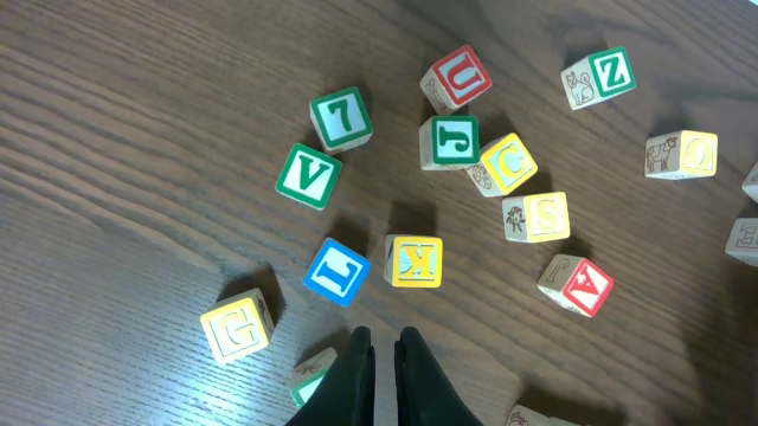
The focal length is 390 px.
Would you mind estimating how wide the block at (456, 81) is? Give it in m.
0.039
What's the actual width across the green-framed cube at (306, 182)? Give it in m.
0.029
